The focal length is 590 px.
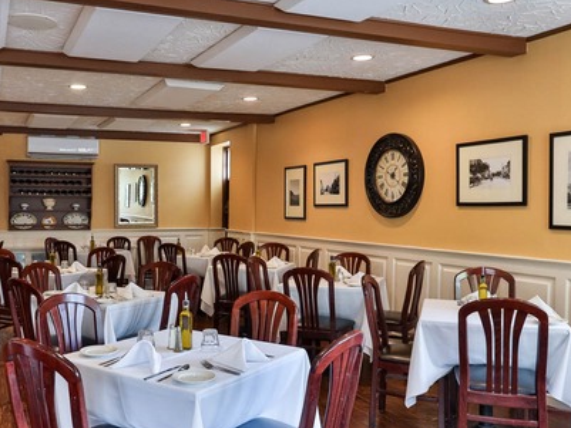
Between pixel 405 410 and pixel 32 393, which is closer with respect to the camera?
pixel 32 393

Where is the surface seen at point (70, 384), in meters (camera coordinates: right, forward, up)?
(-0.68, 1.80, -0.54)

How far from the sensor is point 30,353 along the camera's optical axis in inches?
75.2

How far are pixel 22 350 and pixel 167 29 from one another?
2.82 m

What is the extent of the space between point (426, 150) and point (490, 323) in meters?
2.78

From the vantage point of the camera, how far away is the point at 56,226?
9248 mm

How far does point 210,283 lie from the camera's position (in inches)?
252

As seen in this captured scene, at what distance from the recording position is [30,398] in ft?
6.33

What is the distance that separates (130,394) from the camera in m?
2.25

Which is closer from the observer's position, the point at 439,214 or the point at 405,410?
the point at 405,410

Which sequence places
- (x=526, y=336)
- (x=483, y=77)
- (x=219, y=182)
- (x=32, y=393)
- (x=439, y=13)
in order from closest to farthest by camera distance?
(x=32, y=393)
(x=526, y=336)
(x=439, y=13)
(x=483, y=77)
(x=219, y=182)

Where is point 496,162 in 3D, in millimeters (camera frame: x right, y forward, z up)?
(1666, 5008, 410)

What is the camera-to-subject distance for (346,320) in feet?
15.9

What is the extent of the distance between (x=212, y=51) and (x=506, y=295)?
301 cm

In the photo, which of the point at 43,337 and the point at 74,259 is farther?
the point at 74,259

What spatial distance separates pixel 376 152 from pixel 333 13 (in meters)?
2.64

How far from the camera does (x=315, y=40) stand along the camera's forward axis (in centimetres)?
454

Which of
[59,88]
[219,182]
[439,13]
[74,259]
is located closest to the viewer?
[439,13]

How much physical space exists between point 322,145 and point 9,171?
5.03m

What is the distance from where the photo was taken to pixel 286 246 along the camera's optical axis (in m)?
7.66

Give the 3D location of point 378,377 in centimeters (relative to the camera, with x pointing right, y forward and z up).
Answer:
(58, 392, -106)

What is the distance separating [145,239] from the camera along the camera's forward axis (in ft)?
28.1

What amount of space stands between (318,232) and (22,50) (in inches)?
157
